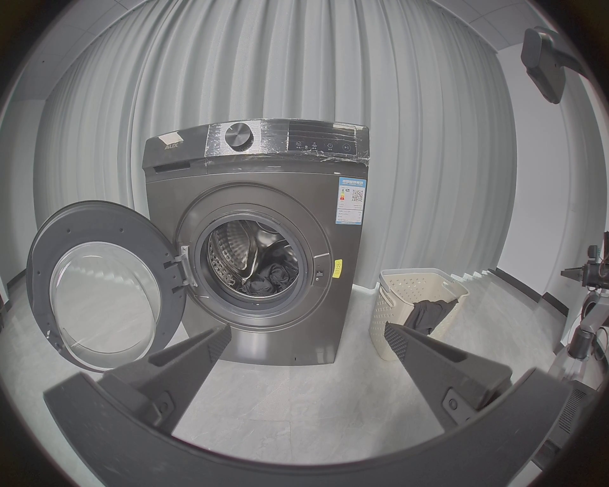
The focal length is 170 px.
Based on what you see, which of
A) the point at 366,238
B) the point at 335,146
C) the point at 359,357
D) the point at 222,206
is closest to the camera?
the point at 335,146

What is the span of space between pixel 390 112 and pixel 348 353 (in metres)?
1.321

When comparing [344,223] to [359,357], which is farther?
[359,357]

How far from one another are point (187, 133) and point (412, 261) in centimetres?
141.9

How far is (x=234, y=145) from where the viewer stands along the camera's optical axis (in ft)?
0.997

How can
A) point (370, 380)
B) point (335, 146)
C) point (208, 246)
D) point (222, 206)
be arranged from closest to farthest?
point (335, 146), point (222, 206), point (208, 246), point (370, 380)

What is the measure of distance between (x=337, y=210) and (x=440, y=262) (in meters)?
1.357

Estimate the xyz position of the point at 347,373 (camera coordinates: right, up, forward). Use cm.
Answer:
(18.2, -54.5, 56.6)

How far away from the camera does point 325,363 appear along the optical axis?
0.596 meters

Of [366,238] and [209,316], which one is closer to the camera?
[209,316]

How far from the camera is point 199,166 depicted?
1.081ft

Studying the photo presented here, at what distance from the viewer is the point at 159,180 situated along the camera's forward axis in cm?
33.4

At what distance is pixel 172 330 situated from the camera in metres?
0.375

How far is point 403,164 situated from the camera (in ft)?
2.884

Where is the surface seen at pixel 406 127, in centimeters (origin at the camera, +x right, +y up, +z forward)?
(62.7, 71.6, 78.3)

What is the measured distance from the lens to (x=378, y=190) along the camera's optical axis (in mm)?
931

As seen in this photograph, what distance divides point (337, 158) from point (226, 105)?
2.849 ft

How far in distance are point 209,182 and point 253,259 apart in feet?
1.468

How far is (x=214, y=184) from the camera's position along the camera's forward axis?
350 millimetres

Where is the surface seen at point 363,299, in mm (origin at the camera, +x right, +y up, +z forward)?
(403, -384, 1052)

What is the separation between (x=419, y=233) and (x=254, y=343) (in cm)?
121.0

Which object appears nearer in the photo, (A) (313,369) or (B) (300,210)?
(B) (300,210)

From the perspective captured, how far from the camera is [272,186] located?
0.359 m
